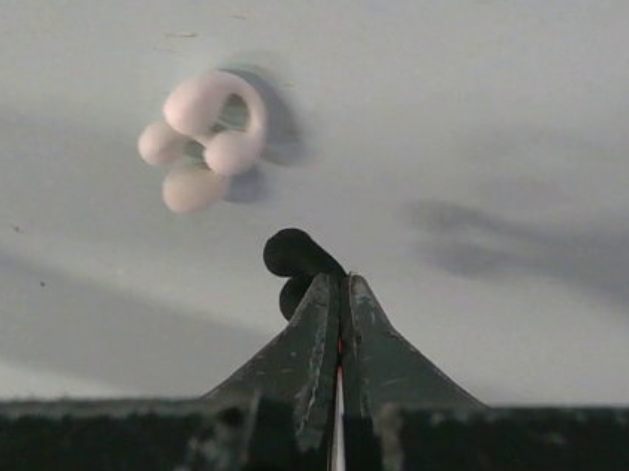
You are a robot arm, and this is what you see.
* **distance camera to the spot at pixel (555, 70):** 0.15 m.
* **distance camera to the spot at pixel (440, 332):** 0.21 m.
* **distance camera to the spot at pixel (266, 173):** 0.18 m.
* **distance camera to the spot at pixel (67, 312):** 0.25 m.
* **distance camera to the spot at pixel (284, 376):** 0.09 m.
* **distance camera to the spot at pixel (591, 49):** 0.14 m.
